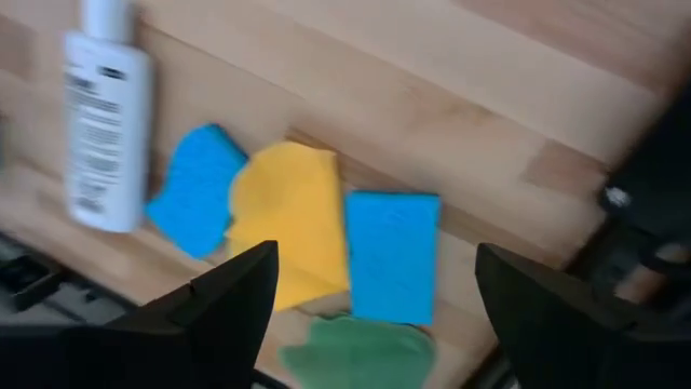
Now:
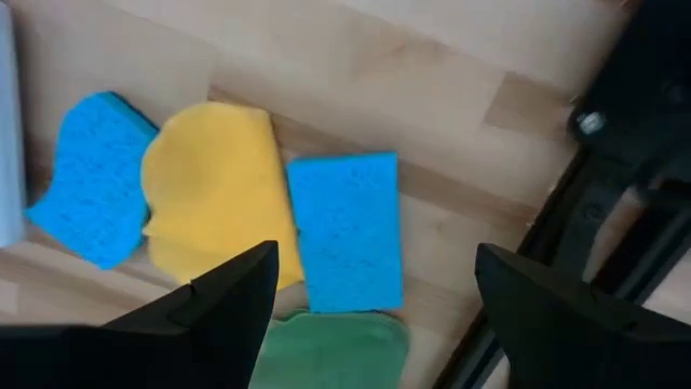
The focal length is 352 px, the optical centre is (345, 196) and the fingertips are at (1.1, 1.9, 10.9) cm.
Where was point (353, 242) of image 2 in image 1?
[393, 265]
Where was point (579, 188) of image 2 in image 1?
[604, 251]
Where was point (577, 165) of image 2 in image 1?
[605, 229]
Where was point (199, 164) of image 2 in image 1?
[275, 188]
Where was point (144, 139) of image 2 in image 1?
[235, 165]
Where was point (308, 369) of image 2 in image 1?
[344, 363]
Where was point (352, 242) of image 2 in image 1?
[392, 265]
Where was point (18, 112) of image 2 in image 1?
[150, 135]
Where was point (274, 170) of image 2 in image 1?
[334, 199]
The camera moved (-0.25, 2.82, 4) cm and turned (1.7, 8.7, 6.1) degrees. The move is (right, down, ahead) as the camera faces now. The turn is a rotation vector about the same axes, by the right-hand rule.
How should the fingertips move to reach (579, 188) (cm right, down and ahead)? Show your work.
In image 1: (604, 251)
Lens distortion: small
Corrected for the turn = (604, 251) rotated by (-1.7, -8.7, -6.1) degrees = (535, 233)
Shift in y = 233 − 188 = 45 px
Pixels from centre = 233 − 196 = 37 px
Depth = (focal length × move down − pixels from centre × move ahead) / shift = (352 × 2.82 − 37 × 4) / 45 = (992.64 − 148) / 45 = 844.64 / 45 = 18.8 cm
Right of the camera = (x − centre x) × depth / focal length = (579 − 345) × 18.8 / 352 = 12.5 cm
Down from the camera = (y − centre y) × depth / focal length = (188 − 196) × 18.8 / 352 = -0.4 cm
From the fingertips = (right, down, depth) − fingertips = (12.5, -0.4, 18.8) − (1.1, 1.9, 10.9) = (11.4, -2.3, 7.9) cm
Between the fingers? no
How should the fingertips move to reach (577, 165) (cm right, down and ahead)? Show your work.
In image 1: (605, 229)
Lens distortion: small
Corrected for the turn = (605, 229) rotated by (-1.7, -8.7, -6.1) degrees = (533, 213)
Shift in y = 213 − 165 = 48 px
Pixels from centre = 213 − 196 = 17 px
Depth = (focal length × move down − pixels from centre × move ahead) / shift = (352 × 2.82 − 17 × 4) / 48 = (992.64 − 68) / 48 = 924.64 / 48 = 19.3 cm
Right of the camera ≈ 12.9 cm
Down from the camera ≈ -1.7 cm
From the fingertips = (right, down, depth) − fingertips = (12.9, -1.7, 19.3) − (1.1, 1.9, 10.9) = (11.8, -3.6, 8.4) cm
Between the fingers? no
